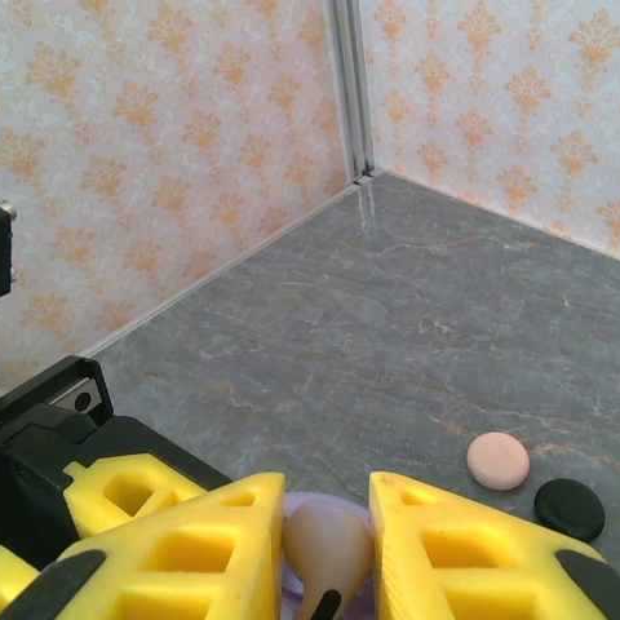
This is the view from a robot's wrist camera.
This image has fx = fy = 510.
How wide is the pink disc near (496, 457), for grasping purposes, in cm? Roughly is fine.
My estimate is 5 centimetres.
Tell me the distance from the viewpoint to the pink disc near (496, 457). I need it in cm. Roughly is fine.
Its depth is about 42 centimetres.
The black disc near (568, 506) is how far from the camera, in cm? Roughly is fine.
Approximately 38 centimetres.
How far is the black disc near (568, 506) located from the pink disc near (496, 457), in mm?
They're about 63 millimetres apart.
